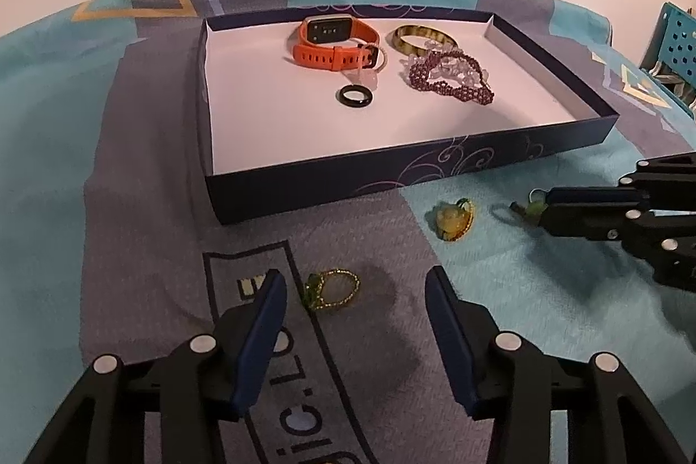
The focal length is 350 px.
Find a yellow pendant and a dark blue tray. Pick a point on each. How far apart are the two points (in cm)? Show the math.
Yellow pendant: at (455, 219), depth ≈ 15.8 cm
Dark blue tray: at (409, 174), depth ≈ 17.0 cm
Gap in the image plane ≈ 2.9 cm
Depth gap = 17.0 - 15.8 = 1.2 cm
Straight-line distance = √(gap in the image plane² + depth gap²) = √(2.9² + 1.2²) = 3.1 cm
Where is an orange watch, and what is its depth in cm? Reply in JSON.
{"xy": [335, 47], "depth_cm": 23.2}
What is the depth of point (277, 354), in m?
0.116
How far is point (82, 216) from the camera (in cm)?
13.9
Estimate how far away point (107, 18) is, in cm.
25.8
